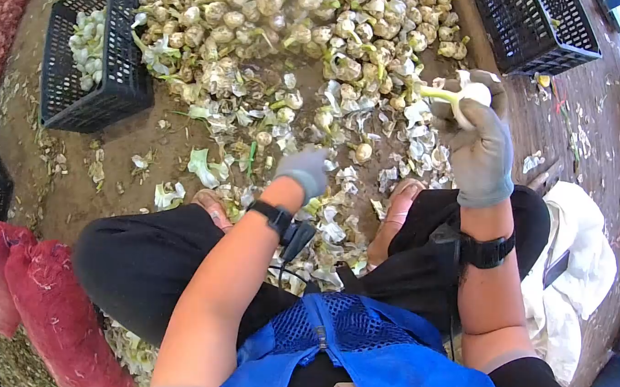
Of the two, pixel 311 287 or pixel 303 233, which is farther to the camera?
pixel 311 287

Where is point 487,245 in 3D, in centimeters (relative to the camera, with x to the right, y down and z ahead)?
(19.1, 6.2, 25.9)

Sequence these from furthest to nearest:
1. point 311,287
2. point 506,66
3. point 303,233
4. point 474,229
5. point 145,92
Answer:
point 145,92 → point 506,66 → point 311,287 → point 303,233 → point 474,229

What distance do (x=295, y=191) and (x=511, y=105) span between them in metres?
0.656

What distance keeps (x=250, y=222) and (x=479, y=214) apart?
0.281 metres

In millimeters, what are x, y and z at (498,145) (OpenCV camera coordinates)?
(172, -40, 212)

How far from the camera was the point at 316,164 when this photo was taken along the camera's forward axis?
1.553 ft

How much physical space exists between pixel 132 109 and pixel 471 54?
101.6cm

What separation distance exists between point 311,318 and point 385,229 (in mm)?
376

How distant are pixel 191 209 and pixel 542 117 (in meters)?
1.014

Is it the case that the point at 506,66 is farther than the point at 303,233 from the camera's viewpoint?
Yes

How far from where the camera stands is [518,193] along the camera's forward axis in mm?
322

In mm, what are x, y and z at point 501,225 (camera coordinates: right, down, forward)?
(202, 40, 246)

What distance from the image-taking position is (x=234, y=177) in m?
0.712

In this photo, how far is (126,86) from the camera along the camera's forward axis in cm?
54.5

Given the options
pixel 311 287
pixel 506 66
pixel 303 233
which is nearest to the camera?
pixel 303 233

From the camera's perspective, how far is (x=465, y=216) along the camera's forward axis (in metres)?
0.282

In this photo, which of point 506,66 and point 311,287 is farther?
point 506,66

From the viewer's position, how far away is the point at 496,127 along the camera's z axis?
0.209 meters

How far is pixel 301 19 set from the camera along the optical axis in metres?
0.561

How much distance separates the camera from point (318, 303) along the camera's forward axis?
1.188 ft

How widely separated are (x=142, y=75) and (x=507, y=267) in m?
0.904

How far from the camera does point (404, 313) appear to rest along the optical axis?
36.0 cm
